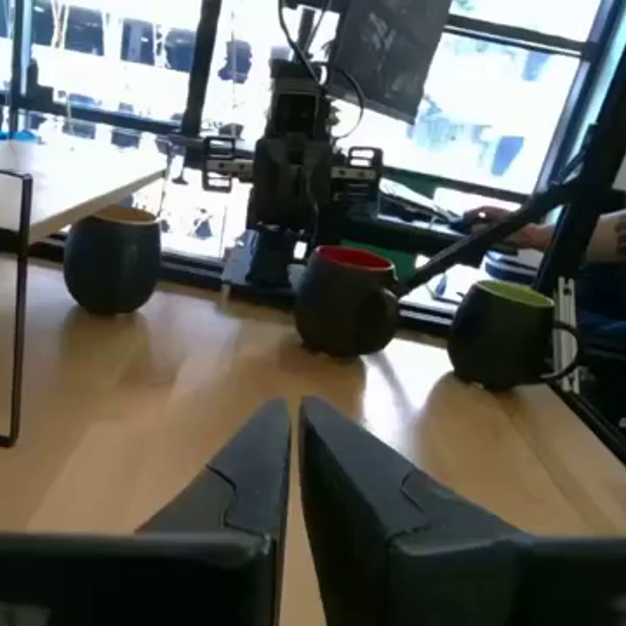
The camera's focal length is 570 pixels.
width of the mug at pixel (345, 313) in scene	0.108 m
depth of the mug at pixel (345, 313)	0.598 m
